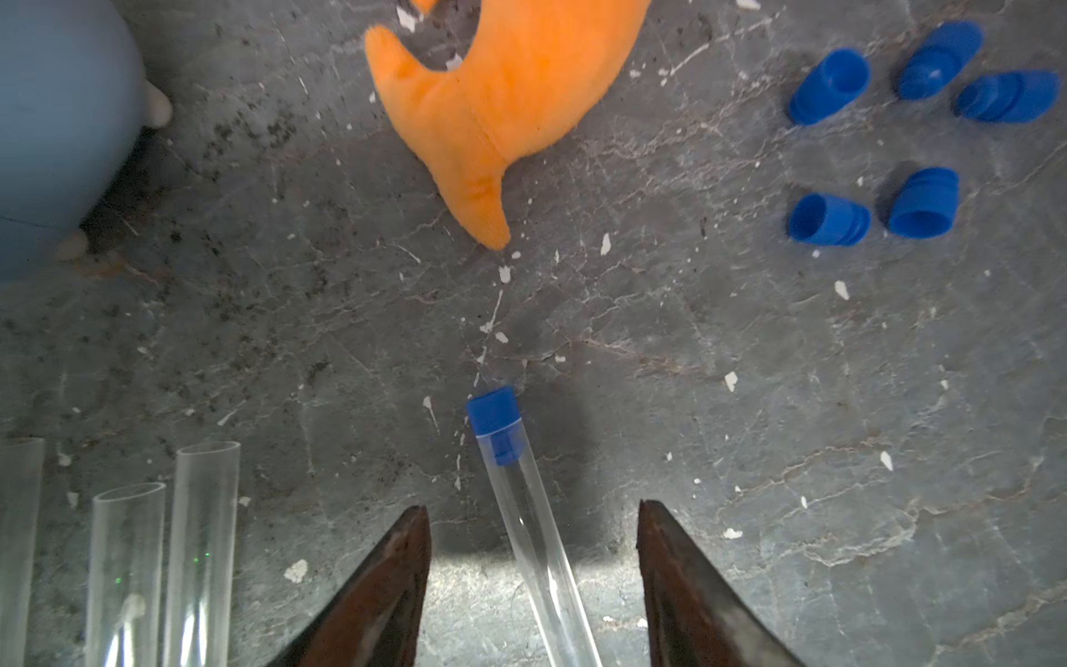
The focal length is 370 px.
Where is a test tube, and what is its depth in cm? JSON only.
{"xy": [494, 408], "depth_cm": 11.4}
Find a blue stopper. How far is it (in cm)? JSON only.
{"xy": [839, 79], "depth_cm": 12.2}
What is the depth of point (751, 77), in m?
0.138
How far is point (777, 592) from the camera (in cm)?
12.5
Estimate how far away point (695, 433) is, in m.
0.129
